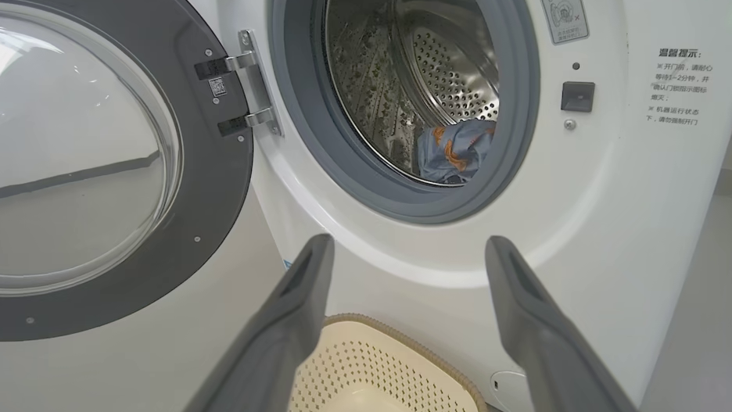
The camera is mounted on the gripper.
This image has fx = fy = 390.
Of the spot at pixel 573,251 and the spot at pixel 151,252, which is a longer way from the camera? Answer: The spot at pixel 151,252
For this photo, is the spot at pixel 310,96 or the spot at pixel 539,258 closer to the camera? Answer: The spot at pixel 539,258
Depth order question: does the spot at pixel 640,338 come after the spot at pixel 701,49 going away from the camera? Write 1 for yes and 0 for no. Answer: 1
Under 50 cm from the camera, the spot at pixel 173,356? Write 1 for yes and 0 for no. Answer: 0
Quick check: how far is the spot at pixel 573,251 from the spot at pixel 701,49? [centimetres] Answer: About 17.5 cm
